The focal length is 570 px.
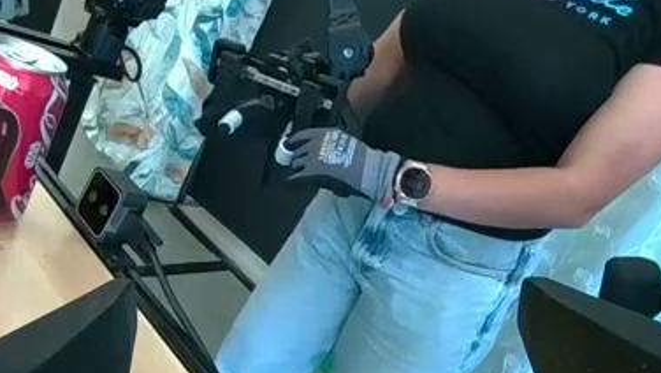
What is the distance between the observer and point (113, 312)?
0.293 ft

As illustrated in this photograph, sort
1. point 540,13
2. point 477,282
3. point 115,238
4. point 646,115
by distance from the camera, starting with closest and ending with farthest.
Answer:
1. point 115,238
2. point 646,115
3. point 540,13
4. point 477,282

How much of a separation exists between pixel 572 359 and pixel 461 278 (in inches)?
24.88

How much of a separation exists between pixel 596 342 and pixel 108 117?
2.45 m

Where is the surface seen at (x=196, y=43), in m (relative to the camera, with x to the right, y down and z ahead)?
(-0.542, -0.572, 2.261)

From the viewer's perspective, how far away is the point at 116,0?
30.14 inches

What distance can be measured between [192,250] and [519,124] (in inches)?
77.20

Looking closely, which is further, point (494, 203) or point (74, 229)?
point (494, 203)

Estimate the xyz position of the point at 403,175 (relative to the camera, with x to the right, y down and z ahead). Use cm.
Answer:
(7.3, -1.1, 59.6)

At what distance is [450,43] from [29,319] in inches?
21.65

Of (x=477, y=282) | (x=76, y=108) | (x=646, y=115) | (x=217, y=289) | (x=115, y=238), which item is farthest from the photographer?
(x=217, y=289)

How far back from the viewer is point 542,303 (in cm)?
10.2

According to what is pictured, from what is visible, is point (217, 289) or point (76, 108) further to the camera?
point (217, 289)

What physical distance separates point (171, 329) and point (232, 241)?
2.08m

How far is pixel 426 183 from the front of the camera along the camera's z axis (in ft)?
1.97

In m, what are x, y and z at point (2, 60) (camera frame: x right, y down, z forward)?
(-0.212, -0.081, 0.352)

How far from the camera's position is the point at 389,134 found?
73.3cm

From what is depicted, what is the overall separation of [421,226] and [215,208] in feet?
6.15

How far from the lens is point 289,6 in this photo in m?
2.25

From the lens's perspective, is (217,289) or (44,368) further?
(217,289)

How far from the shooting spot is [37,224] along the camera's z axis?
0.42m

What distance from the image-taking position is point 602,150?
60.6 cm

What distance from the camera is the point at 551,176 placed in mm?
608
